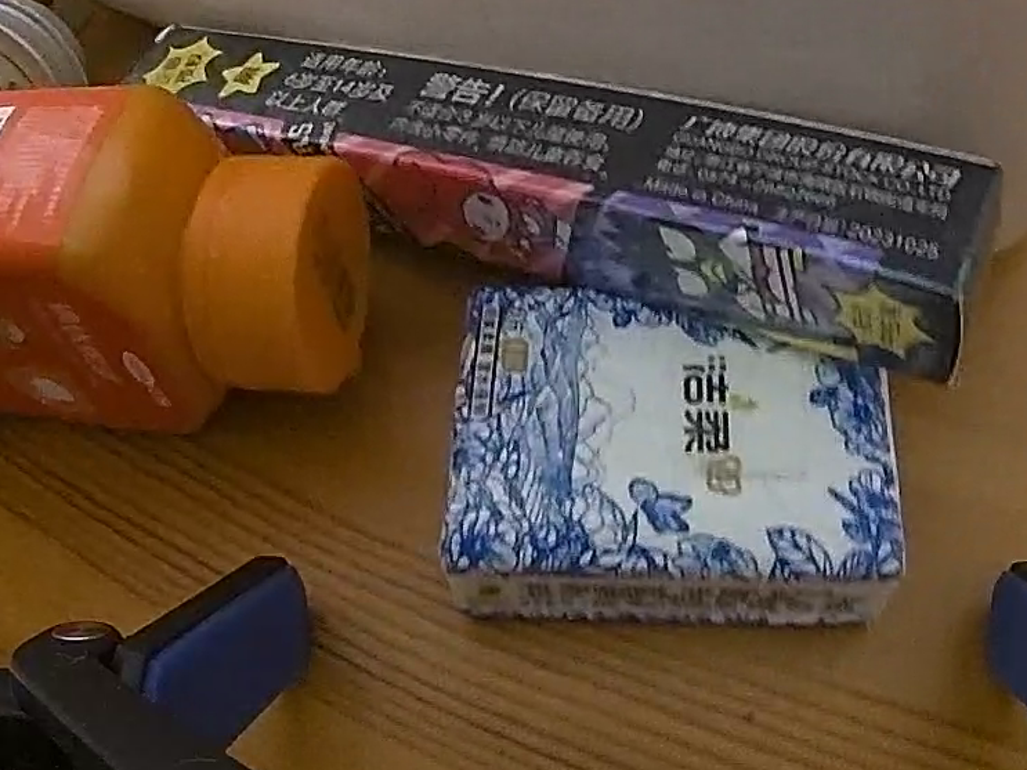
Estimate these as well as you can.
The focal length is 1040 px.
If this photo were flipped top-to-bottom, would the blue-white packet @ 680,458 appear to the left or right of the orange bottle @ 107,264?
Right.
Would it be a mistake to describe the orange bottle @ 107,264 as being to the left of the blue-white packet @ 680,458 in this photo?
No.
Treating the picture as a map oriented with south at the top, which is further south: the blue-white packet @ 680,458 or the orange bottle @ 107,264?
The orange bottle.
